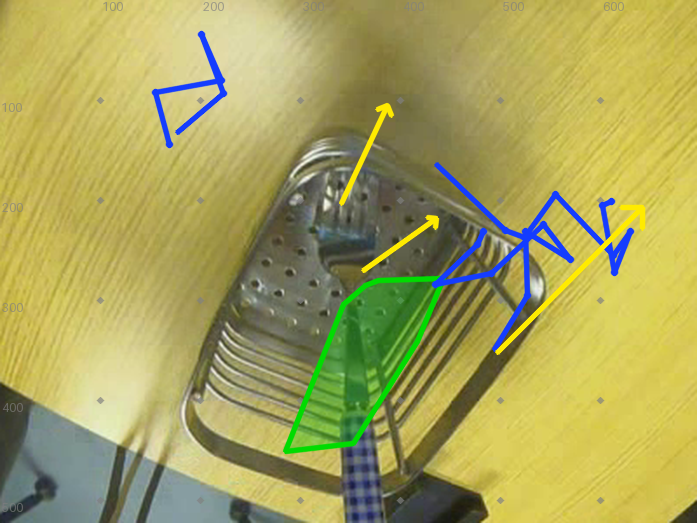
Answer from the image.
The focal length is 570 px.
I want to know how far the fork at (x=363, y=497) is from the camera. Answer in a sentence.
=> The camera is 16.1 cm from the fork at (x=363, y=497).
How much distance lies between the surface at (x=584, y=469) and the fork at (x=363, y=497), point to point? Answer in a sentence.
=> I'd say 22.0 cm.
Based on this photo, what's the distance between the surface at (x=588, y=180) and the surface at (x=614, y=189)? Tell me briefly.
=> Around 1.5 cm.
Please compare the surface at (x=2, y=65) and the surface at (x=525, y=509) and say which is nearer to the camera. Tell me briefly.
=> Closer: the surface at (x=2, y=65)
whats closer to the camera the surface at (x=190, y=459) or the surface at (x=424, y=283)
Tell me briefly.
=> Going with the surface at (x=424, y=283).
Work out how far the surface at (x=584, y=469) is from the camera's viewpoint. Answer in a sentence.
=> The depth is 31.4 cm.
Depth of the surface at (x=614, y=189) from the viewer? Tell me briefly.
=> 24.2 cm from the camera.
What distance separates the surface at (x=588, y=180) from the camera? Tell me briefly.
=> About 24.0 cm from the camera.
